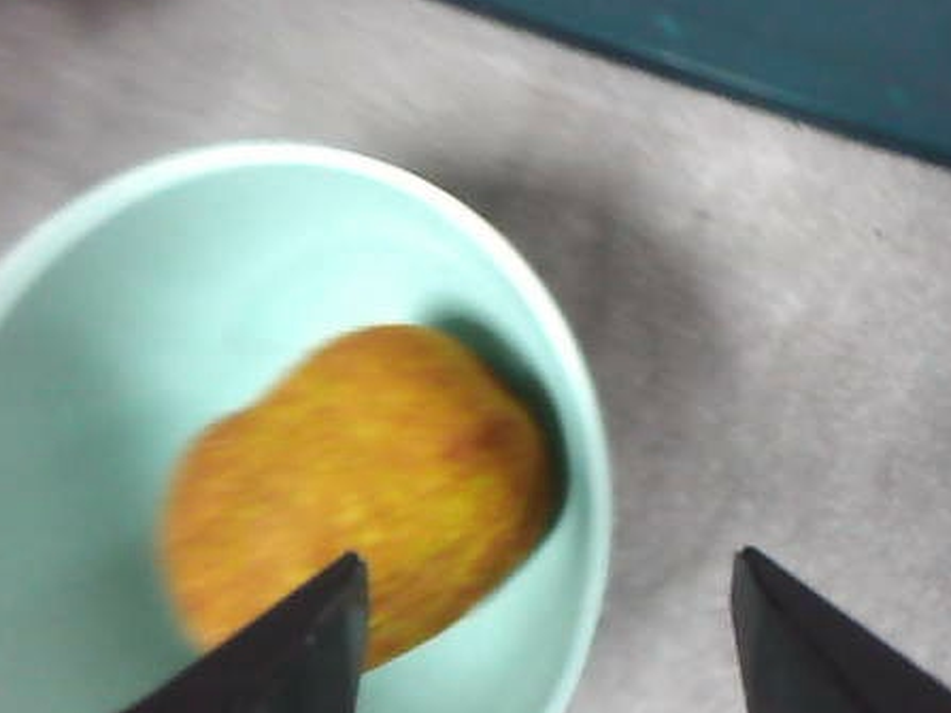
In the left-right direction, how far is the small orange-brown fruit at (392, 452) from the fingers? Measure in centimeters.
2.5 cm to the left.
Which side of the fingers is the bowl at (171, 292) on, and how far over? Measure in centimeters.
7.4 cm to the left.
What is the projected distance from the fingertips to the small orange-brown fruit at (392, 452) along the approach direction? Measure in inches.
1.3 in.
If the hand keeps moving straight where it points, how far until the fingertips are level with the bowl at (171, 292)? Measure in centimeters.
7.6 cm.
